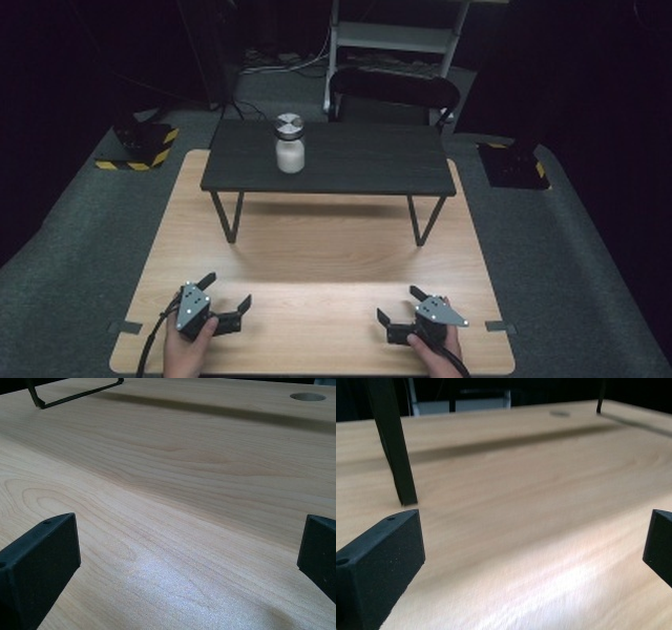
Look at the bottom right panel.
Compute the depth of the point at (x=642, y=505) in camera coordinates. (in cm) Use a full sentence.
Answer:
In camera coordinates, the point at (x=642, y=505) has a depth of 26.7 centimetres.
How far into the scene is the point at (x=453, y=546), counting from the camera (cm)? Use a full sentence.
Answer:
In camera coordinates, the point at (x=453, y=546) has a depth of 20.5 centimetres.
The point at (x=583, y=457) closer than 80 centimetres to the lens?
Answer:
Yes.
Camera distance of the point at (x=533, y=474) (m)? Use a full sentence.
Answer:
Looking through the camera, the point at (x=533, y=474) is about 0.325 metres away.
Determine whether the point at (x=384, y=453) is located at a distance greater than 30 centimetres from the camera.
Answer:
Yes.
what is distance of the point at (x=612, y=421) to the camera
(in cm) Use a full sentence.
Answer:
The distance from the camera to the point at (x=612, y=421) is 58.5 centimetres.
